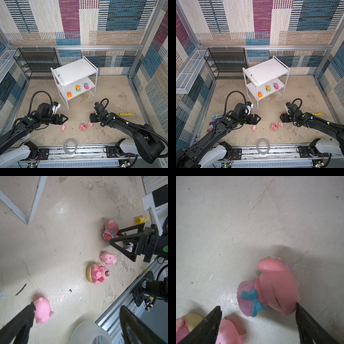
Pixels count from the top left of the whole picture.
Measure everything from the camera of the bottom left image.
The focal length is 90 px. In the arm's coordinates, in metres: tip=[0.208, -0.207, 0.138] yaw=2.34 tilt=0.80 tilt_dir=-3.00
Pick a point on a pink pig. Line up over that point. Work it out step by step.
Pink pig: pixel (42, 311)
Spot straight below the gripper: (44, 291)
Offset right in the image ≈ -0.008 m
Offset up in the image ≈ -0.028 m
Image right, in the arm's axes = (cos(yaw), sin(yaw)) = (cos(2.34), sin(2.34)) = (-0.696, 0.718)
Image up, in the arm's axes = (-sin(yaw), cos(yaw)) = (-0.718, -0.696)
Move = offset right * image right + offset up * image up = -0.008 * (-0.696, 0.718) + (-0.028) * (-0.718, -0.696) = (0.026, 0.014) m
Target = tip + move = (0.208, -0.207) + (0.026, 0.014) = (0.234, -0.193) m
Distance to move = sqrt(0.026^2 + 0.014^2) = 0.030 m
Lined up already (within 0.02 m)? 0.030 >= 0.02, so no
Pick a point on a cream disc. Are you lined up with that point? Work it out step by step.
Cream disc: pixel (89, 273)
Spot straight below the gripper: (44, 291)
Offset right in the image ≈ 0.112 m
Offset up in the image ≈ 0.035 m
Image right, in the arm's axes = (cos(yaw), sin(yaw)) = (cos(2.34), sin(2.34)) = (-0.696, 0.718)
Image up, in the arm's axes = (-sin(yaw), cos(yaw)) = (-0.718, -0.696)
Move = offset right * image right + offset up * image up = 0.112 * (-0.696, 0.718) + 0.035 * (-0.718, -0.696) = (-0.103, 0.056) m
Target = tip + move = (0.208, -0.207) + (-0.103, 0.056) = (0.105, -0.151) m
Distance to move = sqrt((-0.103)^2 + 0.056^2) = 0.117 m
Lined up (within 0.02 m)? 0.117 >= 0.02, so no
